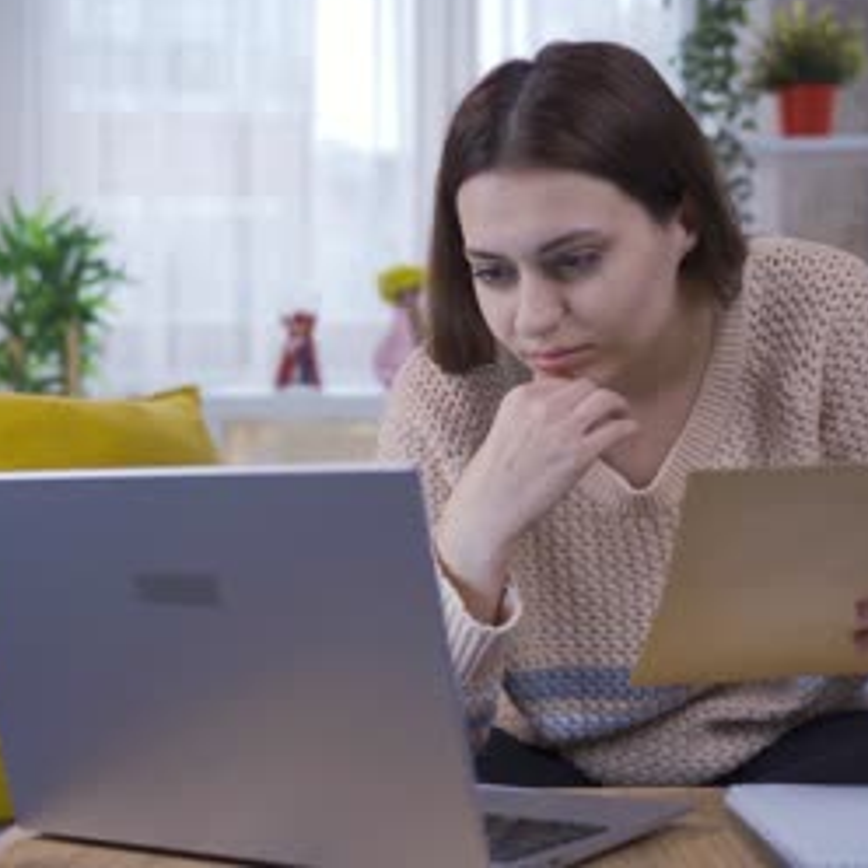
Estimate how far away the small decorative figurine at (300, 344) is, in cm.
309.8
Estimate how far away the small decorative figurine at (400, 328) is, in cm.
302.9
